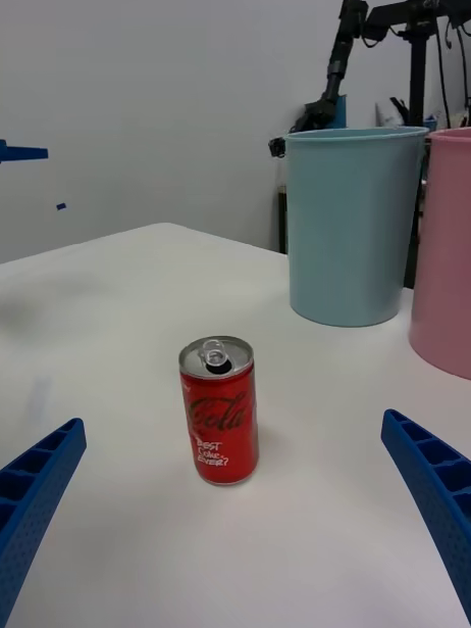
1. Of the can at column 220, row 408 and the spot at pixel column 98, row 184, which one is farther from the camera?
The spot at pixel column 98, row 184
